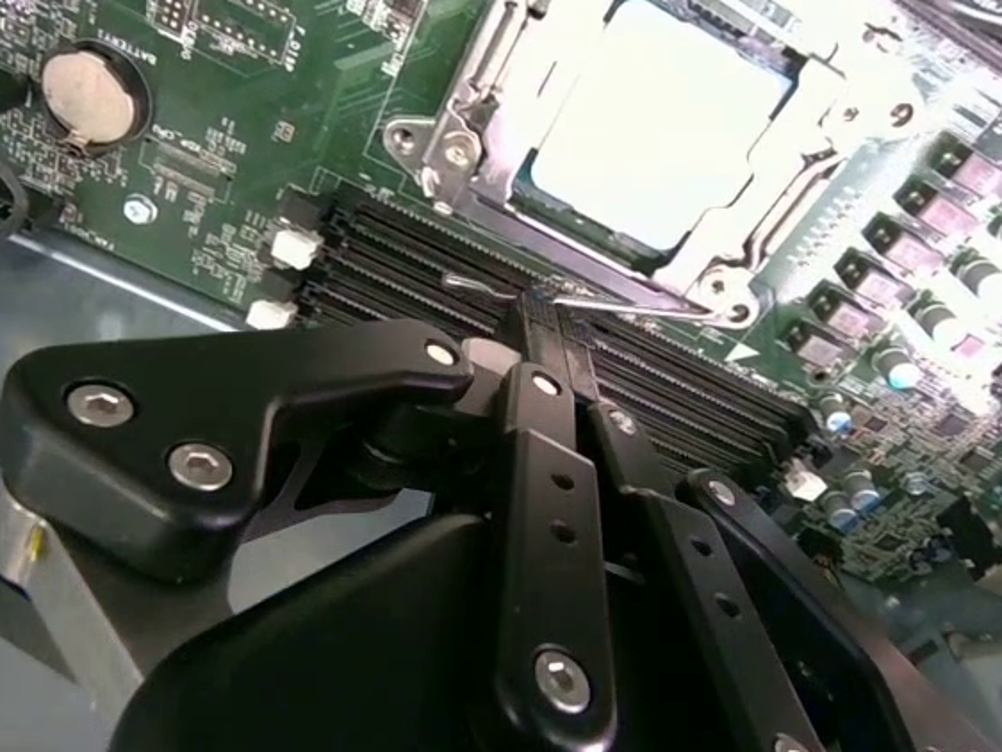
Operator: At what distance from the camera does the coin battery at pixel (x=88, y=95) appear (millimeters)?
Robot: About 154 mm.
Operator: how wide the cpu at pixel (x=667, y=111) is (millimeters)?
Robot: My estimate is 41 mm.
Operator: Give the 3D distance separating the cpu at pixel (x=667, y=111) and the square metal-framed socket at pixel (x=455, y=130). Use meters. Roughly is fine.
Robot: 0.05 m or so.
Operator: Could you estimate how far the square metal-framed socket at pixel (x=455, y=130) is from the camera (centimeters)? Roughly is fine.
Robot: Roughly 16 cm from the viewpoint.
